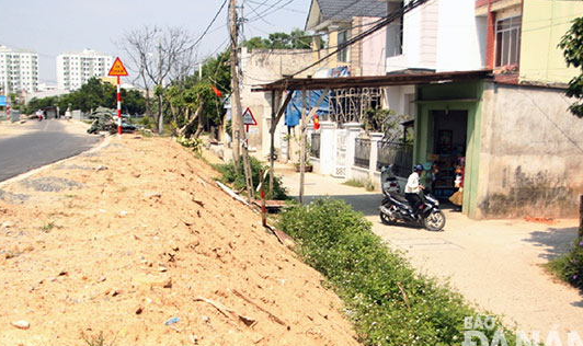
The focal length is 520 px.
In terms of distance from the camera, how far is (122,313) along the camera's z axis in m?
4.05

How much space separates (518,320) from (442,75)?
6.94 m

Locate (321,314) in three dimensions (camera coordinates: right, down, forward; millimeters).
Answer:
(353, 1665, 6118)

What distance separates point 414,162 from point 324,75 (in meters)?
16.4

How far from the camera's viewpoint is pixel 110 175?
32.2 feet

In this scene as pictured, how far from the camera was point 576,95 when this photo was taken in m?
8.56

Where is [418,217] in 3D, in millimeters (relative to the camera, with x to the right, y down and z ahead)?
(3067, 1076, 12663)

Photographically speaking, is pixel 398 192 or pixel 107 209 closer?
pixel 107 209

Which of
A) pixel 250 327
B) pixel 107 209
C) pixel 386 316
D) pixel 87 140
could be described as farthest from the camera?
pixel 87 140

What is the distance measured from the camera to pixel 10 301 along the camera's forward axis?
13.0ft

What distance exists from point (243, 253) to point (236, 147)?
9986 millimetres

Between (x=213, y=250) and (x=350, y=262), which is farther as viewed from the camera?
(x=350, y=262)

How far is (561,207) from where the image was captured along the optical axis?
1392 cm

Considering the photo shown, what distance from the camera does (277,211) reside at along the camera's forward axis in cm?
1325

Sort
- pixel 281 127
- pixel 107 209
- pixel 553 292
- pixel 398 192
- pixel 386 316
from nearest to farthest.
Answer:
pixel 386 316, pixel 107 209, pixel 553 292, pixel 398 192, pixel 281 127

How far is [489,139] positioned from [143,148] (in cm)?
1019

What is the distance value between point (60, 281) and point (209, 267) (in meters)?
1.74

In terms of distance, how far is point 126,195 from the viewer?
8.14m

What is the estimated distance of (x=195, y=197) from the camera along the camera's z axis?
9.64m

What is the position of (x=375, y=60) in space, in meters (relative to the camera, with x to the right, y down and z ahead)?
(4.35, -5.84, 27.13)

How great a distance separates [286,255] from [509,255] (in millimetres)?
4727

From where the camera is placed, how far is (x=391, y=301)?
6.54 metres

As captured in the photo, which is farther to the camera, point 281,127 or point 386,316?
point 281,127
